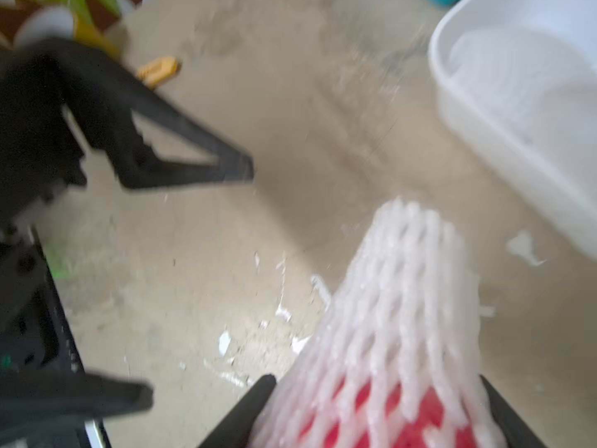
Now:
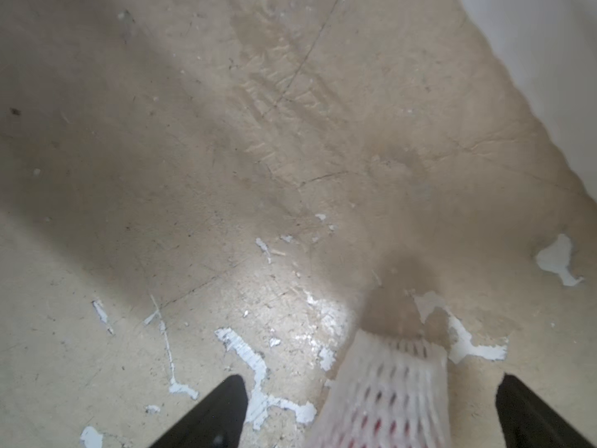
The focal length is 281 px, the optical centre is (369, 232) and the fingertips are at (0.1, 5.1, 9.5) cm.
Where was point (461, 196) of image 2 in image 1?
[453, 205]
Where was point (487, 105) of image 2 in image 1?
[463, 164]
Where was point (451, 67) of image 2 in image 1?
[442, 149]
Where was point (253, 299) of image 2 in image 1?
[333, 258]
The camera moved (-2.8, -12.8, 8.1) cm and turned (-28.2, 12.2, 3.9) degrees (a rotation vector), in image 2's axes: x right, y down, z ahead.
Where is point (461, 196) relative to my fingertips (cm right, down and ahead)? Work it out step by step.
Match in image 1: (453, 205)
Lens distortion: small
Without the rotation = (453, 205) rotated by (28.2, -12.2, -3.9) degrees = (392, 44)
Shift in y = 44 − 196 = -152 px
Pixels from centre = 44 − 232 = -188 px
Depth = (focal length × move down − pixels from centre × move ahead) / shift = (281 × (-12.8) − (-188) × 8.1) / (-152) = (-3596.8 − (-1522.8)) / (-152) = -2074 / (-152) = 13.6 cm
Right of the camera ≈ 4.5 cm
Down from the camera ≈ -1.6 cm
From the fingertips = (right, down, depth) − fingertips = (4.5, -1.6, 13.6) − (0.1, 5.1, 9.5) = (4.4, -6.7, 4.1) cm
Between the fingers? no
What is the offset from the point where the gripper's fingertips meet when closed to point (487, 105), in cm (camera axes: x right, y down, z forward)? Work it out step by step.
Match in image 1: (463, 164)
Lens distortion: small
Without the rotation = (463, 164) rotated by (28.2, -12.2, -3.9) degrees = (405, -16)
Shift in y = -16 − 105 = -121 px
Pixels from centre = -16 − 232 = -248 px
Depth = (focal length × move down − pixels from centre × move ahead) / shift = (281 × (-12.8) − (-248) × 8.1) / (-121) = (-3596.8 − (-2008.8)) / (-121) = -1588 / (-121) = 13.1 cm
Right of the camera ≈ 5.5 cm
Down from the camera ≈ -5.5 cm
From the fingertips = (right, down, depth) − fingertips = (5.5, -5.5, 13.1) − (0.1, 5.1, 9.5) = (5.4, -10.6, 3.6) cm
Between the fingers? no
